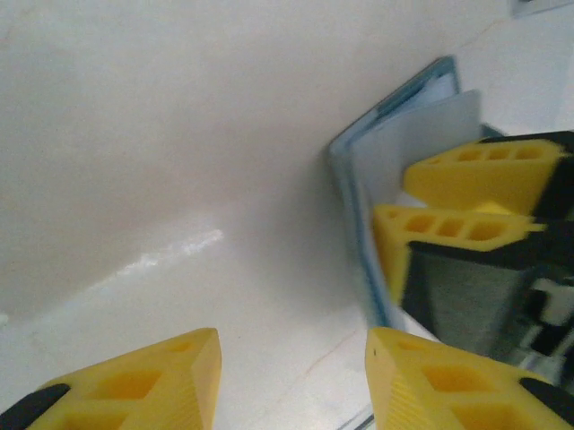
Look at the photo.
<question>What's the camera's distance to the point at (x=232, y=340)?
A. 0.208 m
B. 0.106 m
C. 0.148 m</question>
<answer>C.</answer>
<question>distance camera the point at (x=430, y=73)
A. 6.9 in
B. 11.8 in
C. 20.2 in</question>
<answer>A.</answer>
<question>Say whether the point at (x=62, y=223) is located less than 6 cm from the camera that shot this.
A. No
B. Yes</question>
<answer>A.</answer>
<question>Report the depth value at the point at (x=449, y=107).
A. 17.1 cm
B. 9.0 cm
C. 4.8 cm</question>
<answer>A.</answer>
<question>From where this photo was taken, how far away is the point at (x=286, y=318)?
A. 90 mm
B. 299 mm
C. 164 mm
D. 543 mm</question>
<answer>C.</answer>
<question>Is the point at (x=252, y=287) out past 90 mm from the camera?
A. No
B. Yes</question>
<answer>B.</answer>
